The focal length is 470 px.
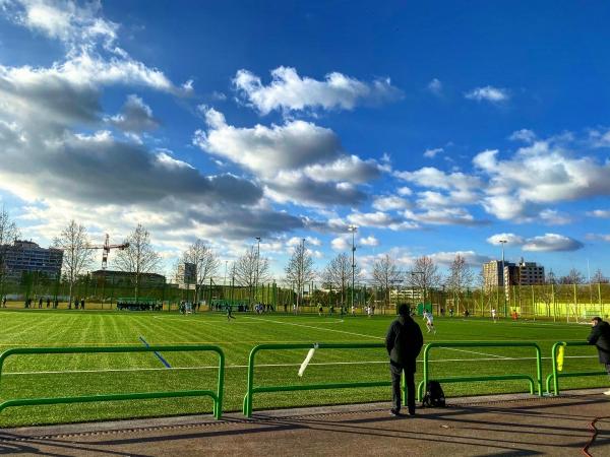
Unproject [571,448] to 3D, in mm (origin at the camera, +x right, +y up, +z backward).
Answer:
(3476, -2867, -6164)

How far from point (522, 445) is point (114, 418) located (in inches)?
236

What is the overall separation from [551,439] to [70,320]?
107 feet

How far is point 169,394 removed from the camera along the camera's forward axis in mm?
7012

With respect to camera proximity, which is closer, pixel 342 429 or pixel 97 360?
pixel 342 429

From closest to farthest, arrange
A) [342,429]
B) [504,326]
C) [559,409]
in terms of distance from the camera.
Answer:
[342,429], [559,409], [504,326]

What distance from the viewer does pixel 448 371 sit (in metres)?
13.5

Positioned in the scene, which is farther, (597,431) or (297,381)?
(297,381)

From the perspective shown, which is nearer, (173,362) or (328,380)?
(328,380)

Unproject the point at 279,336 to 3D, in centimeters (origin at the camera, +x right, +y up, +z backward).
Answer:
(-133, -555, -2425)

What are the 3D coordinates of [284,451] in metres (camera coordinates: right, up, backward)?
(-0.25, -2.72, -5.78)

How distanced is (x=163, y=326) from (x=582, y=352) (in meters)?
22.7

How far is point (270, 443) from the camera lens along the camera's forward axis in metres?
6.09

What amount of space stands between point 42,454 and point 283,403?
4.31 metres

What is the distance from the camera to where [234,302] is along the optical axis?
241 ft

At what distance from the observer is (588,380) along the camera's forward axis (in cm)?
1263

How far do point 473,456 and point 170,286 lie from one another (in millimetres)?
74599

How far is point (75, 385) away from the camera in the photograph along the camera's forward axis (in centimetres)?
1018

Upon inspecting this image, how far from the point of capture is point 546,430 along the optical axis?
7.07m

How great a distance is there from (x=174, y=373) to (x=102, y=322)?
71.4ft

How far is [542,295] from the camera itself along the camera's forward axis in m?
70.9

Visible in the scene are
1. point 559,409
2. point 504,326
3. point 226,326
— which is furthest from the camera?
point 504,326

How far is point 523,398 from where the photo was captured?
943 centimetres
